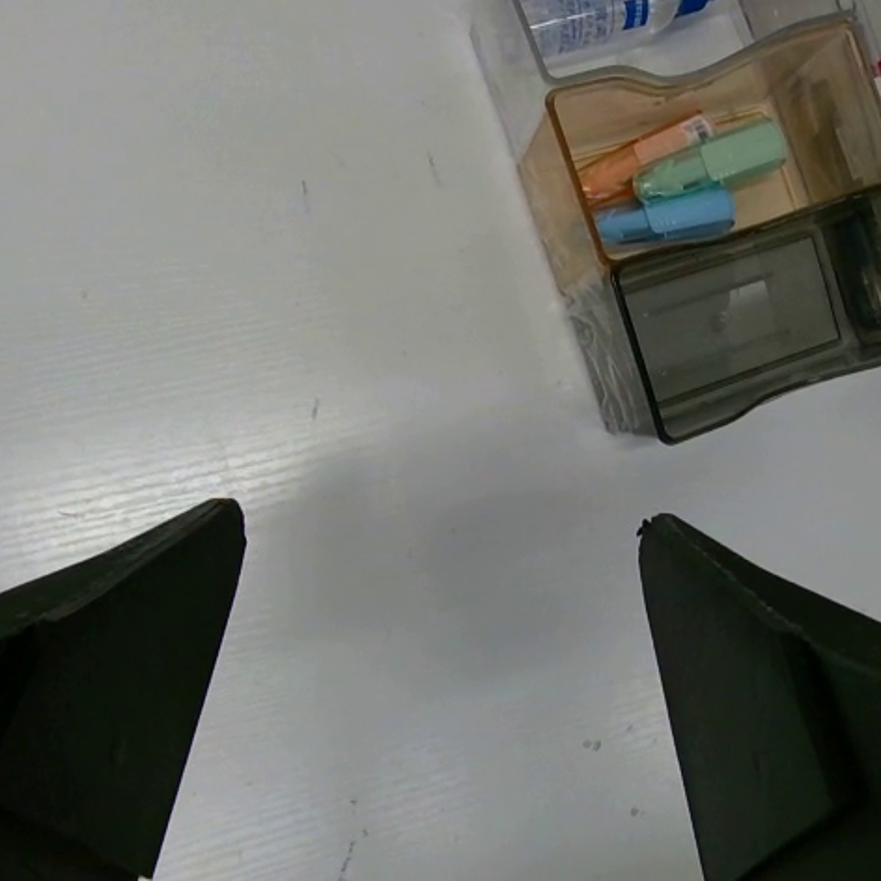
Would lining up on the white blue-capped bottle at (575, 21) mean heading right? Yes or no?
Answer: yes
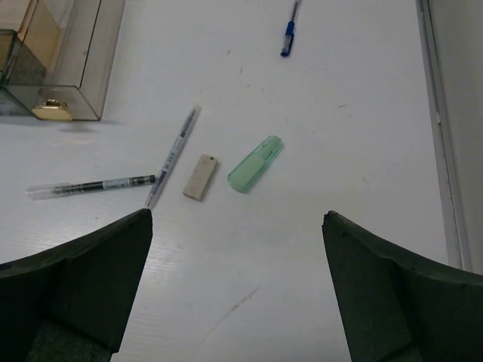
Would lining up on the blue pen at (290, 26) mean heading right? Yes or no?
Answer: yes
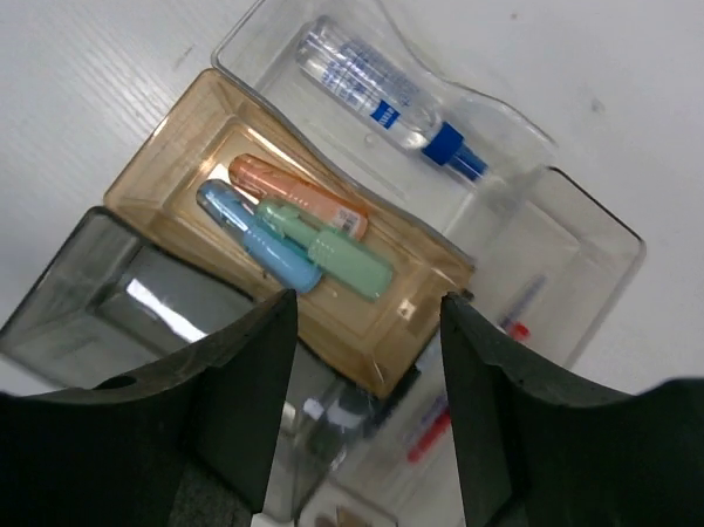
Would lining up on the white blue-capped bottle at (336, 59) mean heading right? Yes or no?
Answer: no
